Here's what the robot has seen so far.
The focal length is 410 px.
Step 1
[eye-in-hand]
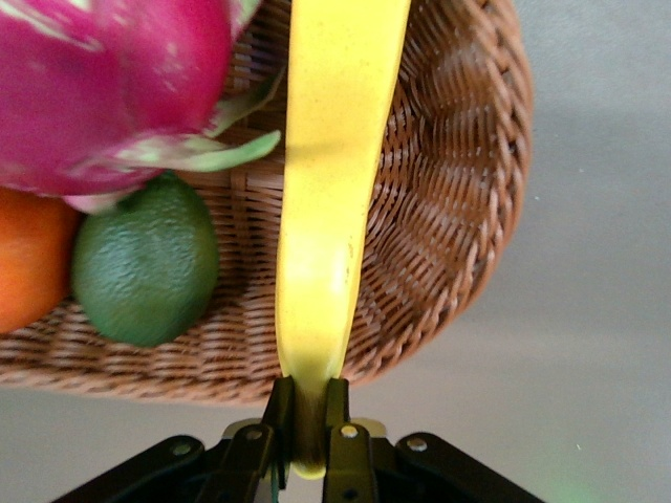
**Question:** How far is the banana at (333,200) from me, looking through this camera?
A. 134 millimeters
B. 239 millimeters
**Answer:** A

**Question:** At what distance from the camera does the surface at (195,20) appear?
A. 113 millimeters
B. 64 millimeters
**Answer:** A

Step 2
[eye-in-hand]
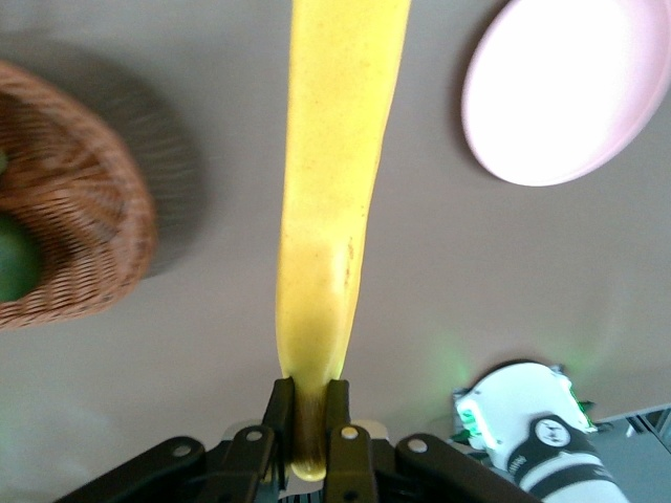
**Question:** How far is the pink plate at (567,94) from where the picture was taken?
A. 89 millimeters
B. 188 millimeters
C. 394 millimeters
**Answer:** C

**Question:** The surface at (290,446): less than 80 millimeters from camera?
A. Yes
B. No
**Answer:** B

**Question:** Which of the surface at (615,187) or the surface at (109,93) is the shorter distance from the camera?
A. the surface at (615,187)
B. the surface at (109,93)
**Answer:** B

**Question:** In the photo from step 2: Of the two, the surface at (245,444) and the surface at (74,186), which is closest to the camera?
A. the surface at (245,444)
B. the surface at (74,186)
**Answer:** A

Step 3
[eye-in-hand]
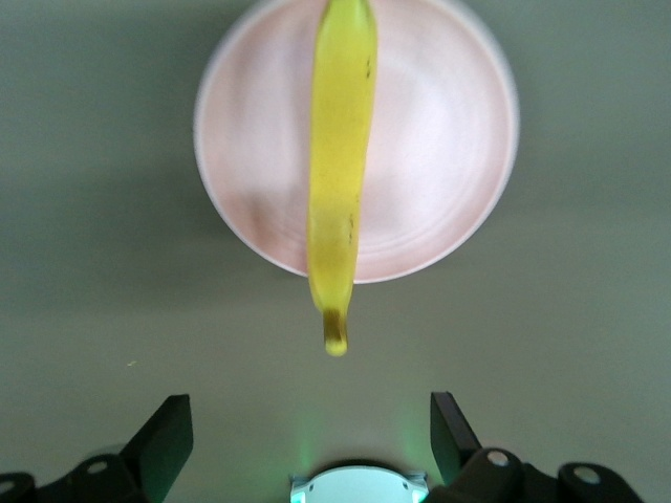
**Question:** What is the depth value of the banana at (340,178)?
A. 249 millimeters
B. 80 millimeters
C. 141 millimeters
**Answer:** A

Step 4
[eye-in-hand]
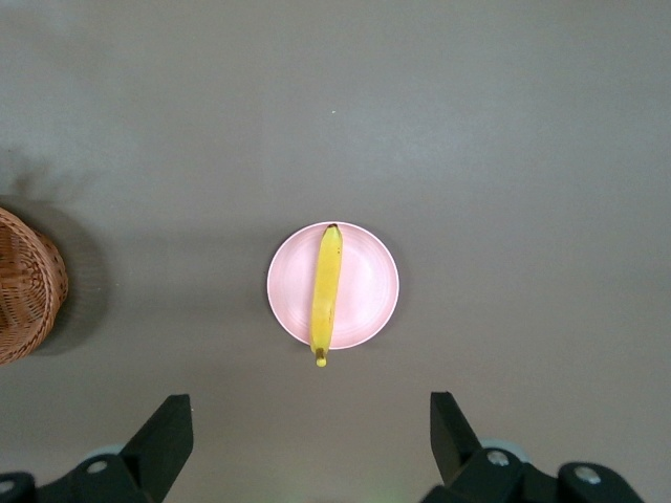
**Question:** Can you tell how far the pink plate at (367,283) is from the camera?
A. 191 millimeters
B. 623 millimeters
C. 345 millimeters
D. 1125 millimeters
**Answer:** B

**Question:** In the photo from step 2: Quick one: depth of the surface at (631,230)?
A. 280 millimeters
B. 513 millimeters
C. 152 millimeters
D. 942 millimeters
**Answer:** B

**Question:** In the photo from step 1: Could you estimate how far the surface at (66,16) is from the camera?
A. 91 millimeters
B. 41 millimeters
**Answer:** A

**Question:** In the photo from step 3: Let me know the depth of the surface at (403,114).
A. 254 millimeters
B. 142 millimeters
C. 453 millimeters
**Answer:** A

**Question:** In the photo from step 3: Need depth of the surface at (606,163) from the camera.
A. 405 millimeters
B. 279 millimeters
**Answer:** B

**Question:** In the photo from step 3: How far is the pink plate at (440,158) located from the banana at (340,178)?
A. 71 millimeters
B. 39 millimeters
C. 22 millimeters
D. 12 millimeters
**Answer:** A

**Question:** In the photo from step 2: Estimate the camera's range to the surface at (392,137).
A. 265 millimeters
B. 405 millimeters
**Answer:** B

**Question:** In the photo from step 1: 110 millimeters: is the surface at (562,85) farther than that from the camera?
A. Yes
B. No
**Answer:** A

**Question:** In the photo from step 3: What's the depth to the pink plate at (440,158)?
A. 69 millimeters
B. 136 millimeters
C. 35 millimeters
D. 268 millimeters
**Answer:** D

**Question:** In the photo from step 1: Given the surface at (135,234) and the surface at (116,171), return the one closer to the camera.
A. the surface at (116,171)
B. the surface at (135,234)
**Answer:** A

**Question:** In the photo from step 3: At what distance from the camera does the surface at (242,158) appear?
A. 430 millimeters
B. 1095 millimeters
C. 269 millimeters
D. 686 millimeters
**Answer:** C

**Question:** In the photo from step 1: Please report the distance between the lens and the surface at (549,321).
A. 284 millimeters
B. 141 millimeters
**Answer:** A

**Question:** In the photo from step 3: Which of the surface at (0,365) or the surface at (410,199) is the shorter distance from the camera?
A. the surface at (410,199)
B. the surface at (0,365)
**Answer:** A

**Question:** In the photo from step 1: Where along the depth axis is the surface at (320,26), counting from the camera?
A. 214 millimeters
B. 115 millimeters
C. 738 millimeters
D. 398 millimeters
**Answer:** B

